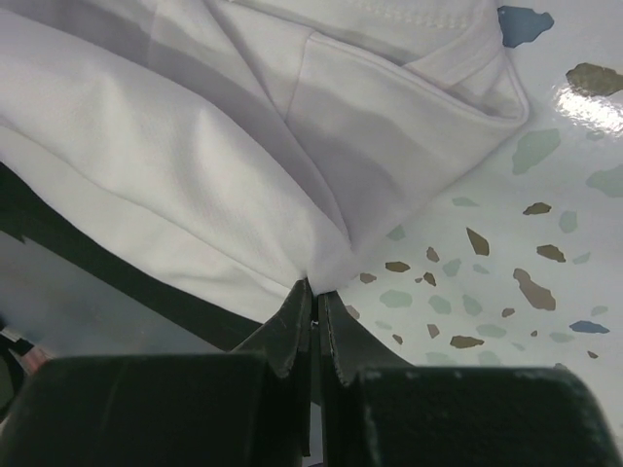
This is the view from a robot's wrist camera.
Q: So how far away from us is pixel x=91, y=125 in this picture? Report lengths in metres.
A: 0.139 m
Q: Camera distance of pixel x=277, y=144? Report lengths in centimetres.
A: 16.7 cm
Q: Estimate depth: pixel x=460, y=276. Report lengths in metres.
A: 0.202 m
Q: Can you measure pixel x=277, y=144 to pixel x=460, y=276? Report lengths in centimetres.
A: 11.6 cm
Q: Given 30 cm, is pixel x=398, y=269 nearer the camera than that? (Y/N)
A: Y
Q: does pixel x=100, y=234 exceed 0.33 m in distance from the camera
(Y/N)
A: N
